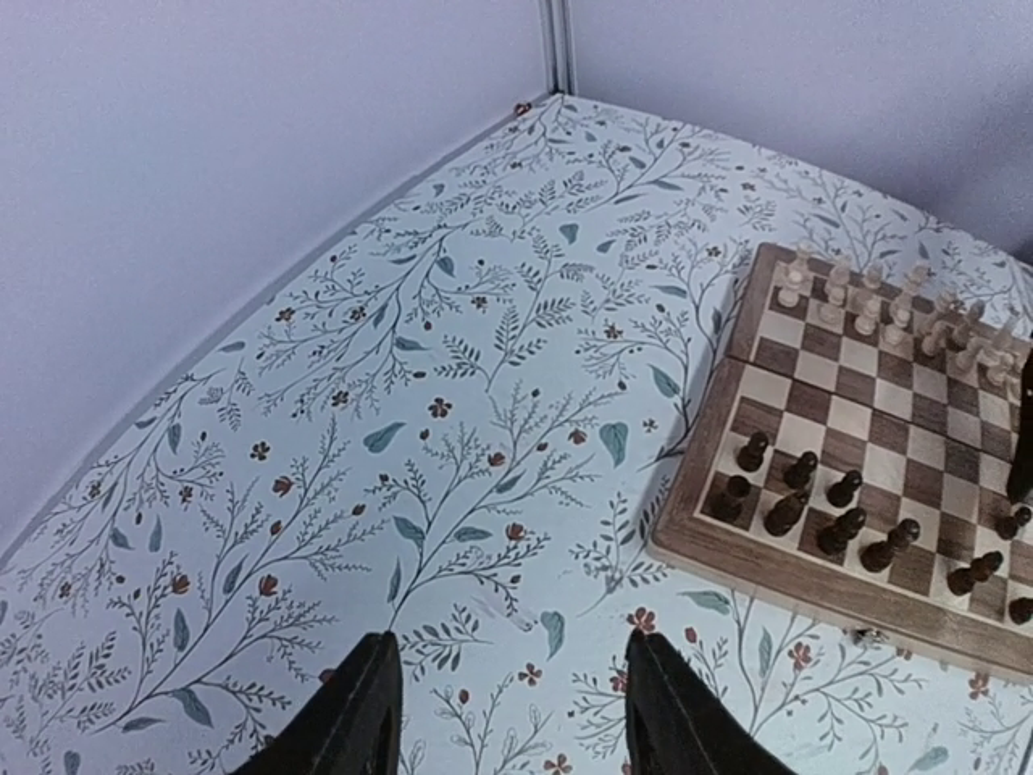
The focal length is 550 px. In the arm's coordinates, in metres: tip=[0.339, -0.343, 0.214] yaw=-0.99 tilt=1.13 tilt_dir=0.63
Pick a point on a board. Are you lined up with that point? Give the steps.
Board: at (933, 467)
Going straight down, the gripper lands at: (551, 722)
Error right in the picture ≈ 0.258 m
Error up in the picture ≈ 0.116 m
Picture right, in the arm's axes = (cos(yaw), sin(yaw)) = (cos(-0.99), sin(-0.99)) = (0.549, -0.836)
Picture up, in the arm's axes = (-sin(yaw), cos(yaw)) = (0.836, 0.549)
Move = error right × picture right + error up × picture up = 0.258 × (0.549, -0.836) + 0.116 × (0.836, 0.549) = (0.239, -0.152) m
Goal = tip + move = (0.339, -0.343) + (0.239, -0.152) = (0.578, -0.495) m
Distance to move = √(0.239² + (-0.152)²) = 0.283 m
Lined up (within 0.02 m)? 0.283 ≥ 0.02, so no
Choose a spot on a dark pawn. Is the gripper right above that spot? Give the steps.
Dark pawn: at (877, 556)
Going straight down, the gripper lands at: (551, 722)
Error right in the picture ≈ 0.184 m
Error up in the picture ≈ 0.062 m
Picture right, in the arm's axes = (cos(yaw), sin(yaw)) = (cos(-0.99), sin(-0.99)) = (0.549, -0.836)
Picture up, in the arm's axes = (-sin(yaw), cos(yaw)) = (0.836, 0.549)
Move = error right × picture right + error up × picture up = 0.184 × (0.549, -0.836) + 0.062 × (0.836, 0.549) = (0.153, -0.120) m
Goal = tip + move = (0.339, -0.343) + (0.153, -0.120) = (0.492, -0.463) m
Distance to move = √(0.153² + (-0.120)²) = 0.194 m
Lined up (within 0.02 m)? 0.194 ≥ 0.02, so no
